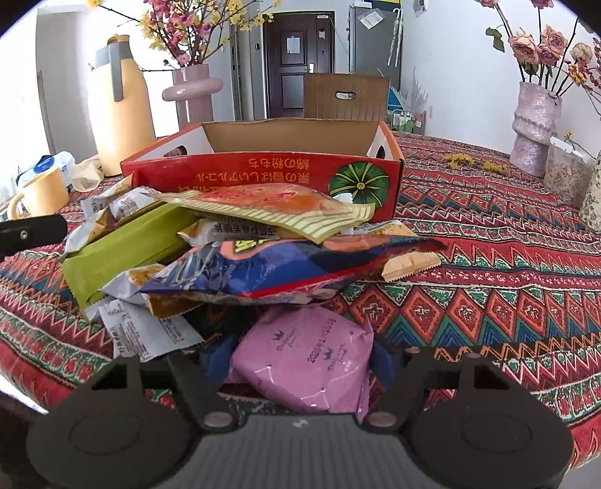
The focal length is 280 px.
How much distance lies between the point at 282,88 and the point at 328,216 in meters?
4.918

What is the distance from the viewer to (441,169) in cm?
42.2

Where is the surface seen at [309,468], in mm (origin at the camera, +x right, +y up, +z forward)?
(1, -36, 42)

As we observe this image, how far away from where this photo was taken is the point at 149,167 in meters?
0.270

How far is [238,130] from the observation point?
44.2 centimetres

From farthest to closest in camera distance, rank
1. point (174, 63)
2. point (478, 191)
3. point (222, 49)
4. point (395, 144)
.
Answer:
point (222, 49)
point (174, 63)
point (478, 191)
point (395, 144)

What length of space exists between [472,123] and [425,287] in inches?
52.14

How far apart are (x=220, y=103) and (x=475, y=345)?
3368mm

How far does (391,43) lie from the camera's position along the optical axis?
6.841ft

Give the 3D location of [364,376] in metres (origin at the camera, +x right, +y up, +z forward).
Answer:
(0.027, -0.044, 0.111)

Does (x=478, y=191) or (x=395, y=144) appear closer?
(x=395, y=144)

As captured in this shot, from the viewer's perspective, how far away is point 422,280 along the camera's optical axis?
20.7 centimetres

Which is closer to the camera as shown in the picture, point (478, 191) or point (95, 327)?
point (95, 327)

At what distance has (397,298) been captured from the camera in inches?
7.60

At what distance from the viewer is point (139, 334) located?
6.29 inches

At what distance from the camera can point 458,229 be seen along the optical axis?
269mm

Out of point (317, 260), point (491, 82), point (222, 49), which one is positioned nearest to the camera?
point (317, 260)

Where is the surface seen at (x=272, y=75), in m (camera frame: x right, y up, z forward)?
(-0.486, 3.276, 3.820)

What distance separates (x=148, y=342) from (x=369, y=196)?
0.224 m

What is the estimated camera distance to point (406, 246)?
12.3 centimetres

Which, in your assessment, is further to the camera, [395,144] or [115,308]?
[395,144]

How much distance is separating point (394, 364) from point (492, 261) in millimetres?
205

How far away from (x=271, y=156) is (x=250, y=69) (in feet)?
13.134
